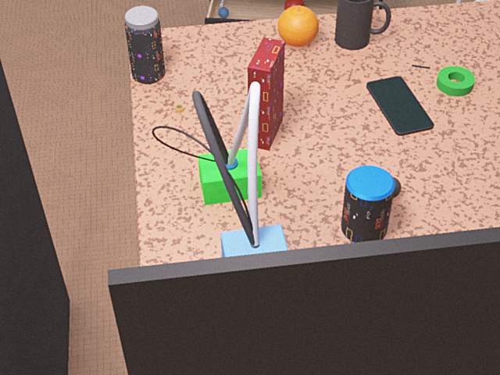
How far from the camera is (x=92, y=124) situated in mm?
2832

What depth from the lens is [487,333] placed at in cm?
99.5

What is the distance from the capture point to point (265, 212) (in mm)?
1310

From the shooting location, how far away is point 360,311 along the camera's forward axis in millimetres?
923

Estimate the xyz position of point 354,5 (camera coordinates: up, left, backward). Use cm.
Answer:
(34.8, -20.0, -153.7)

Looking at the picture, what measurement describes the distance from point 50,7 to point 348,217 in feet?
8.08

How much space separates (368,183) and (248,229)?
23.0 centimetres

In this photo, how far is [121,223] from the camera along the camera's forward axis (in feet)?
8.23

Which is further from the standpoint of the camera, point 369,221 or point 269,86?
point 269,86

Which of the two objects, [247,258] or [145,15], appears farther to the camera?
[145,15]

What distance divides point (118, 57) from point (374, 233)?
2.07 m

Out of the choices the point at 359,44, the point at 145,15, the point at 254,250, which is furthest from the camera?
the point at 359,44

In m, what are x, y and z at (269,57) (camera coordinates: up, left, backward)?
(0.212, -0.031, -1.308)

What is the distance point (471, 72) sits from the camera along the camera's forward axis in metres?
1.53

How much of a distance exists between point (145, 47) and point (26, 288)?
60.3 centimetres

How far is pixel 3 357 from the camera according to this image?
1445mm

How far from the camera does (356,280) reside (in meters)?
0.88
